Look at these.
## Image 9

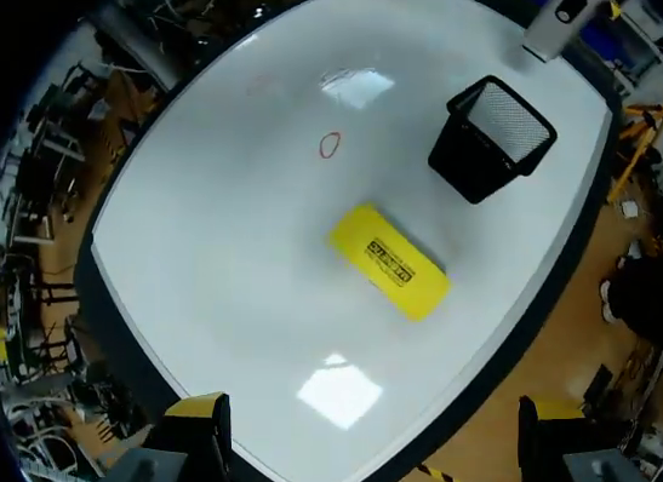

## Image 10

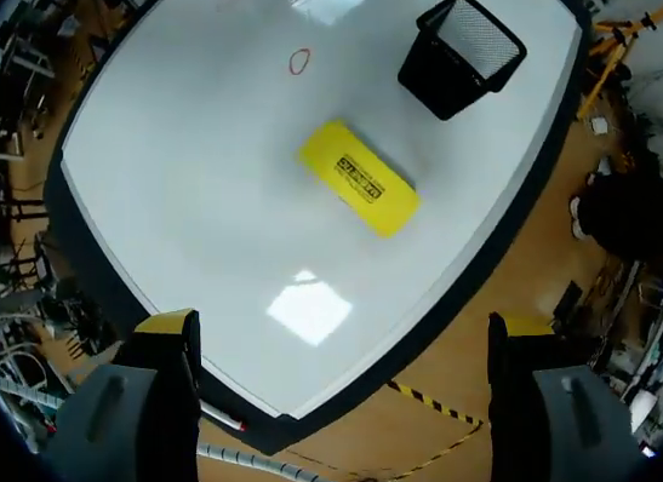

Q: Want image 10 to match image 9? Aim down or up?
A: up
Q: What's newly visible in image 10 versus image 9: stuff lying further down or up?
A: down
